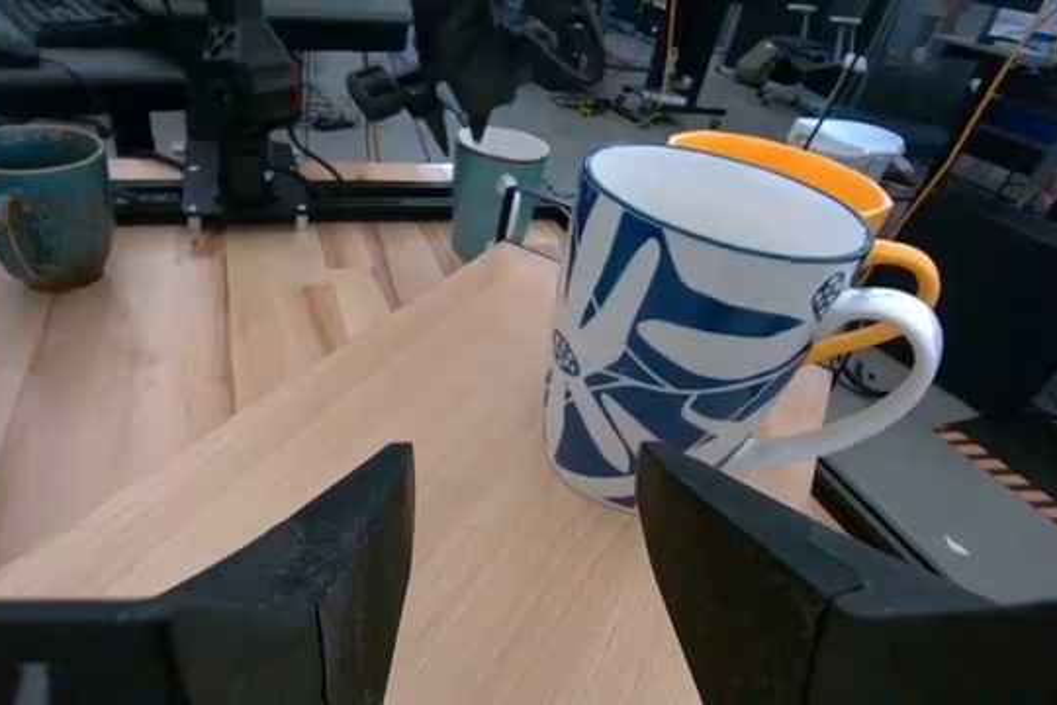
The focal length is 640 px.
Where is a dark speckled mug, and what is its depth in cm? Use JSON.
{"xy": [61, 208], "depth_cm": 47.2}
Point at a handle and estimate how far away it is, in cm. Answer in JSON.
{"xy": [893, 306], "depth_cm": 16.7}
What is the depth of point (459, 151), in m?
0.64
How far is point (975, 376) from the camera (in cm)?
212.9
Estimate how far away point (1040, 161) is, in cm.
257.5
